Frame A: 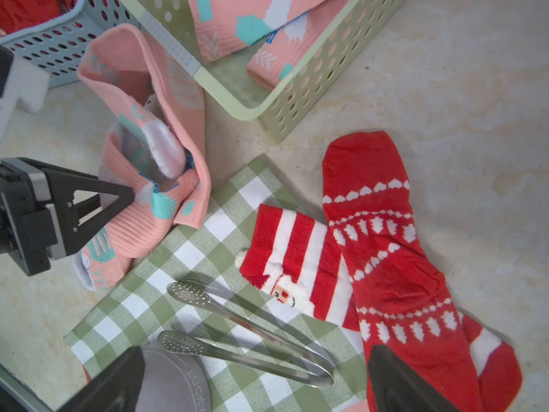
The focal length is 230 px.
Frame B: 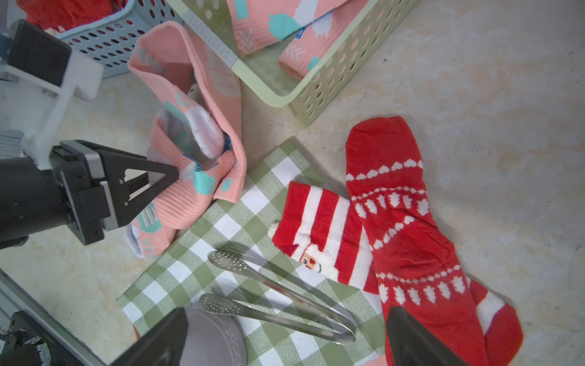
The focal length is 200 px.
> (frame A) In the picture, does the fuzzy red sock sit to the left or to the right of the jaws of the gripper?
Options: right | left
right
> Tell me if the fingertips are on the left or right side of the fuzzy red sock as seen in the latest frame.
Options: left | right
left
